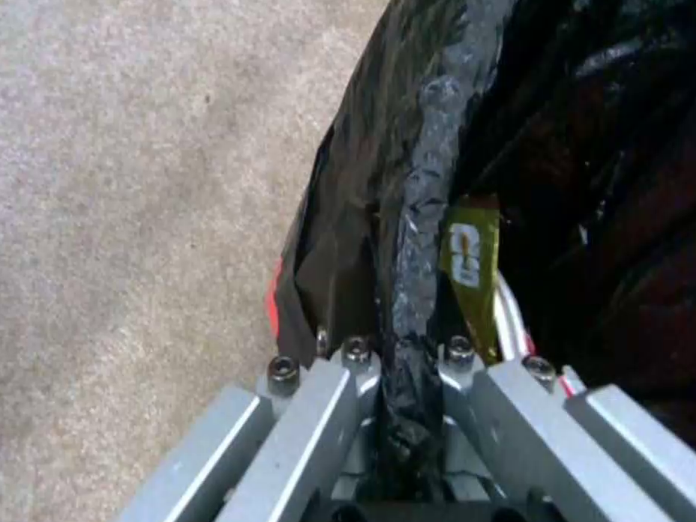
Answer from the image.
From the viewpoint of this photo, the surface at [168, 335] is 29.6cm away.
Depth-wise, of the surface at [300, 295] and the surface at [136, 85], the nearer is the surface at [300, 295].
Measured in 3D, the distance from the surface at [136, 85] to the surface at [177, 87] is 3.3cm.
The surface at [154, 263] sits 30.3cm from the camera.
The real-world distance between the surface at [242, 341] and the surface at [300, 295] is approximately 18.5cm.
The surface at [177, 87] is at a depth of 33.8cm.
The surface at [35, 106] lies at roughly 29.7cm from the camera.
